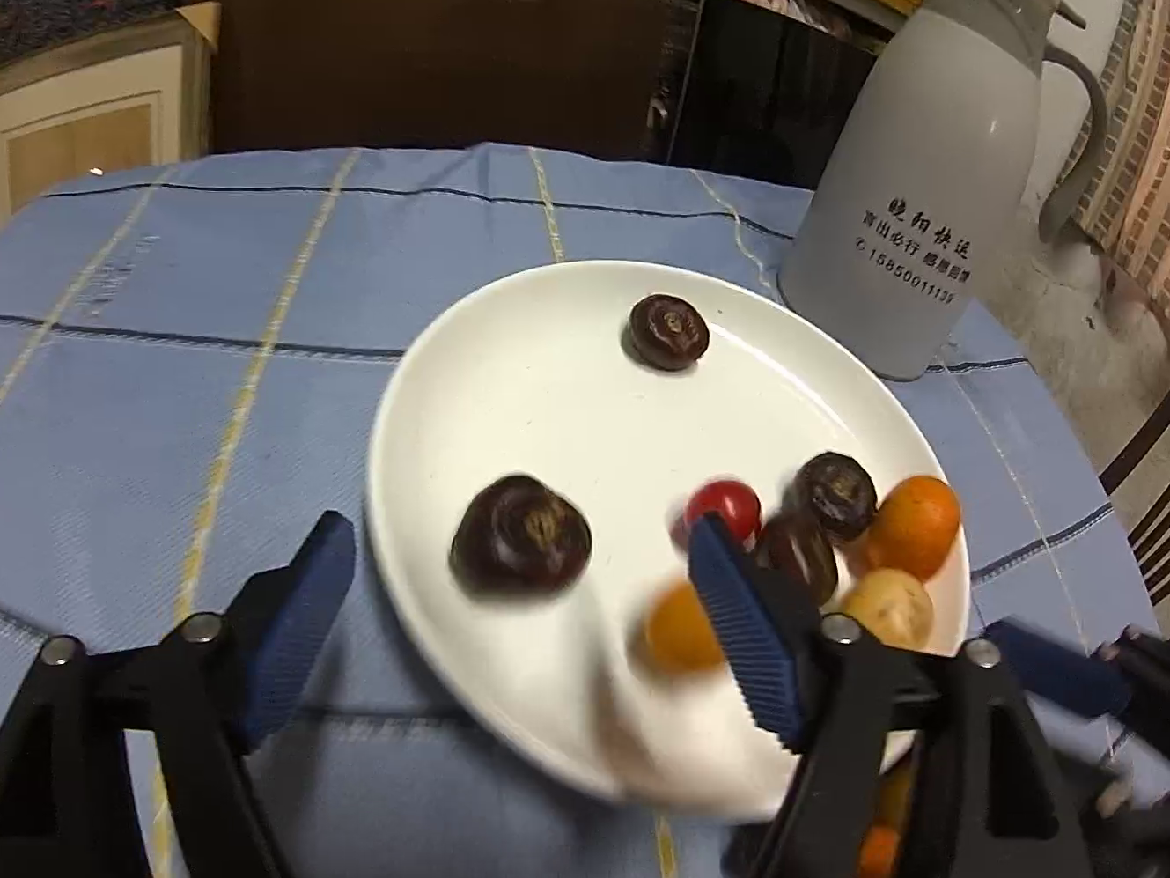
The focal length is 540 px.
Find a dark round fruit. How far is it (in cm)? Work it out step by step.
Location: (518, 552)
Edge pixels: (496, 596), (550, 489)
Size in the image = sqrt((550 - 496)**2 + (596 - 489)**2) = 120 px
Actual size ~ 3.9 cm
Distance from the camera = focal length * actual size / size in the image = 540 * 3.9 / 120 = 17.6 cm
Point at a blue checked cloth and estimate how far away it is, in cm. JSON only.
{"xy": [134, 376], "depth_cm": 21.9}
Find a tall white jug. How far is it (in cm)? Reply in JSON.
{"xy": [934, 172], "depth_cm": 22.6}
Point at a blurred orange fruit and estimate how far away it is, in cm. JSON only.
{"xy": [678, 628], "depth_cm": 14.0}
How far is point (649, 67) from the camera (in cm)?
89.0
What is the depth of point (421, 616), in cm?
13.4
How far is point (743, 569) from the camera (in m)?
0.091
